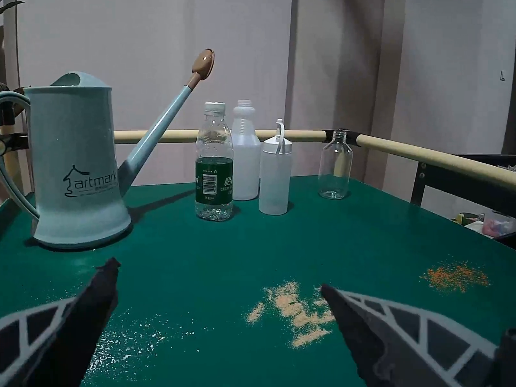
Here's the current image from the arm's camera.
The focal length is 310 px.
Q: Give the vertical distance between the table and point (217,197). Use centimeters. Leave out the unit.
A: 4.2
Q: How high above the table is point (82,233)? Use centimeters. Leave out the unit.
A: 2.3
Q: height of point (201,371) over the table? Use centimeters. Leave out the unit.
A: 0.0
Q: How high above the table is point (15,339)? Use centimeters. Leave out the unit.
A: 14.0
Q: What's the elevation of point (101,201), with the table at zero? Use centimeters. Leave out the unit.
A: 5.9
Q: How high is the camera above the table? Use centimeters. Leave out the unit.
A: 19.8
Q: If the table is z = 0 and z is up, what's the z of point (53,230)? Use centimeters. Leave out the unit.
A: 2.9
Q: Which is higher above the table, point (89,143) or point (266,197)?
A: point (89,143)
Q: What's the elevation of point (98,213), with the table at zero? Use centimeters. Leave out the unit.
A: 4.3
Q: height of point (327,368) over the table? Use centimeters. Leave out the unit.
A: 0.0
